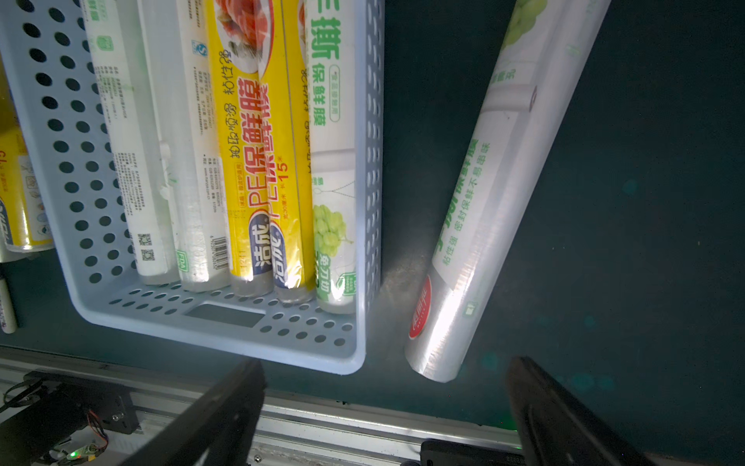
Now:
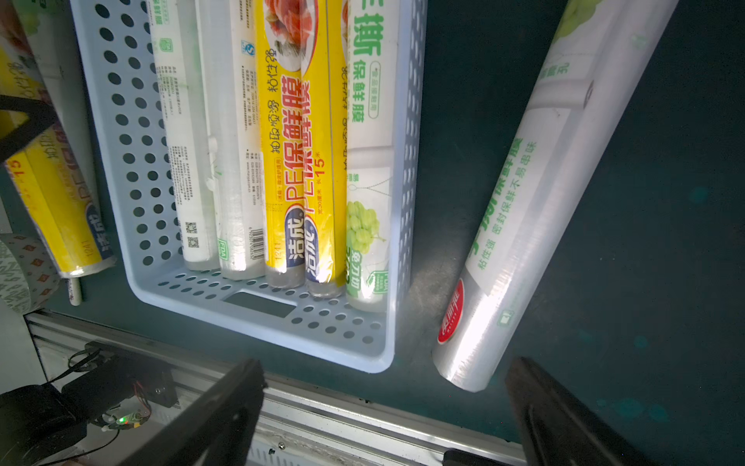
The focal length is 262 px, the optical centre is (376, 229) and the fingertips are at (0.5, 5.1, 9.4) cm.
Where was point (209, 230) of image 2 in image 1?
[166, 241]
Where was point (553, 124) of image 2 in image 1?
[504, 126]
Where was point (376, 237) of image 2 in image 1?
[343, 239]
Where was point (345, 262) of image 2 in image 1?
[314, 266]
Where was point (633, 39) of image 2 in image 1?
[568, 49]
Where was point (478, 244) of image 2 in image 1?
[442, 241]
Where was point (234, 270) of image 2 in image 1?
[196, 282]
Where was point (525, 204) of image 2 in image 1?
[482, 201]
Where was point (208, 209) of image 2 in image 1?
[163, 218]
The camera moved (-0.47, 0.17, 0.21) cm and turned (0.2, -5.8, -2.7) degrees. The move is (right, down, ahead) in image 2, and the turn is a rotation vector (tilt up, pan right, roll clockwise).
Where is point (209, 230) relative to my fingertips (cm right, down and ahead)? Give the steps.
Same point in image 1: (166, 241)
Lens distortion: small
With the camera's turn undone = (166, 241) rotated by (-0.2, 5.8, 2.7) degrees = (206, 232)
Disparity in x = 206 - 209 = -3 px, too small to triangulate
Estimated depth ~ 24.8 cm
Right of the camera = (x - centre x) * depth / focal length = (209 - 376) * 24.8 / 262 = -15.8 cm
Down from the camera = (y - centre y) * depth / focal length = (230 - 229) * 24.8 / 262 = 0.1 cm
From the fingertips = (right, down, depth) - fingertips = (-15.8, 0.1, 24.8) - (0.5, 5.1, 9.4) = (-16.3, -5.0, 15.4) cm
Between the fingers? no
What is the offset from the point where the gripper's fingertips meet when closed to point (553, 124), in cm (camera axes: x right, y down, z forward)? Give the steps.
Same point in image 1: (504, 126)
Lens distortion: small
With the camera's turn undone = (504, 126) rotated by (-0.2, 5.8, 2.7) degrees = (544, 128)
Disparity in x = 544 - 553 = -9 px, too small to triangulate
Estimated depth ~ 14.6 cm
Right of the camera ~ 9.9 cm
Down from the camera ~ -5.5 cm
From the fingertips = (right, down, depth) - fingertips = (9.9, -5.5, 14.6) - (0.5, 5.1, 9.4) = (9.4, -10.6, 5.2) cm
Between the fingers? no
